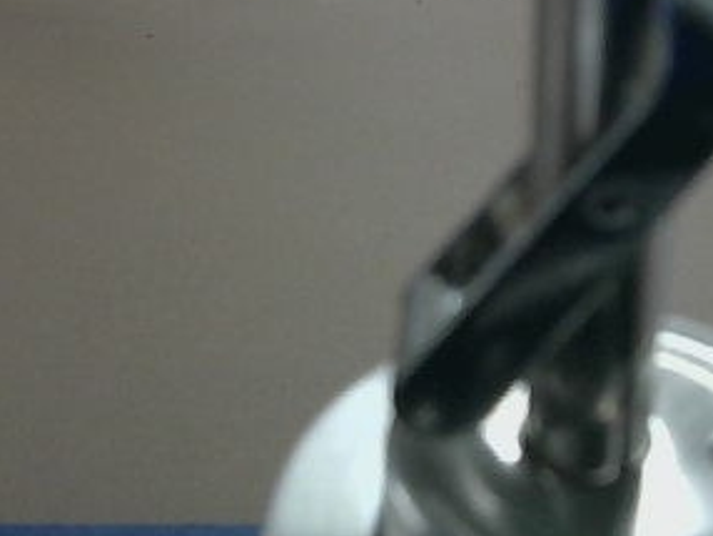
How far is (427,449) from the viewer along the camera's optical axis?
0.395ft

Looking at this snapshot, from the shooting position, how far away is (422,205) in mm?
439

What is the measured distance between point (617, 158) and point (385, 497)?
0.053 m

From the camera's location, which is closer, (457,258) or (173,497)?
(457,258)

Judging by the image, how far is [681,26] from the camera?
0.263 ft

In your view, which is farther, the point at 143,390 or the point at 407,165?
the point at 407,165

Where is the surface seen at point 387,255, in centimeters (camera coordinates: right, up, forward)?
(1.1, 0.4, 41.2)

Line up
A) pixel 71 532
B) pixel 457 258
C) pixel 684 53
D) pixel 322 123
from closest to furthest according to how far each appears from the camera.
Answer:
pixel 684 53 < pixel 457 258 < pixel 71 532 < pixel 322 123

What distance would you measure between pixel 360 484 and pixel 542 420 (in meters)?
0.028

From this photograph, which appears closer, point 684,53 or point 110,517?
point 684,53

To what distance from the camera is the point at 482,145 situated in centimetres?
47.7

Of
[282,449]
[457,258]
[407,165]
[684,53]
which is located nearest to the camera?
[684,53]

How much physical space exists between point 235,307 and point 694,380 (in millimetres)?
275

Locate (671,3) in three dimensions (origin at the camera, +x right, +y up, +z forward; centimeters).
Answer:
(2.2, 1.9, 8.0)

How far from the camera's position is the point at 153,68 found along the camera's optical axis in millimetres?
549

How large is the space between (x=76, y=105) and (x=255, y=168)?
10.1 cm

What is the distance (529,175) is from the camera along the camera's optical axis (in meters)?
0.098

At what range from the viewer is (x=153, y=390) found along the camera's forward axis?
356 mm

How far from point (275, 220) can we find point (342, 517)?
0.309 m

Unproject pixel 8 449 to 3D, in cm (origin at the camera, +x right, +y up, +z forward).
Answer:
(-9.7, -5.1, 33.7)

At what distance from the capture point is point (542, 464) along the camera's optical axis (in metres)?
0.114

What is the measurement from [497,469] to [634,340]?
0.071 ft

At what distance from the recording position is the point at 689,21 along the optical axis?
0.261 feet
